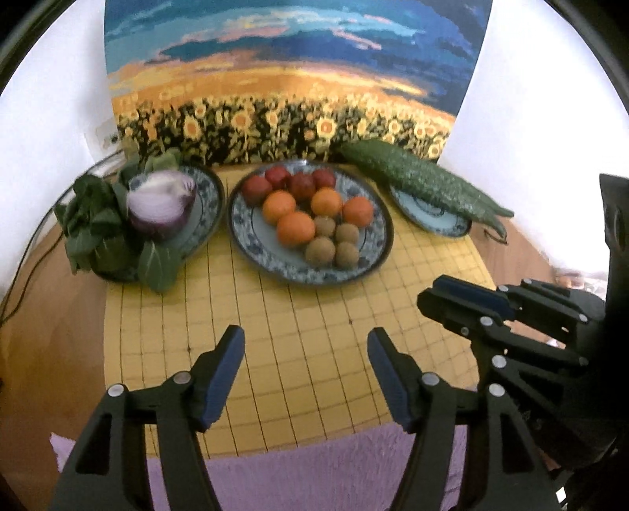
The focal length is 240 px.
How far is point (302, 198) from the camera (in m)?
0.242
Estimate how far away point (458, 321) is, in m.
0.103
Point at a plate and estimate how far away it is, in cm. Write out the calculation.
Pixel: (254, 236)
Edge pixels: (227, 209), (393, 238)
Size in the image = √((393 - 227)² + (238 - 209)²) = 169 px
Physical size ≈ 17.4 cm
Distance from the camera = focal length · physical size / size in the image = 240 · 17.4 / 169 = 24.7 cm
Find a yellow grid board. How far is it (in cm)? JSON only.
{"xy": [304, 385], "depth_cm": 17.6}
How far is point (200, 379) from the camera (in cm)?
7.3
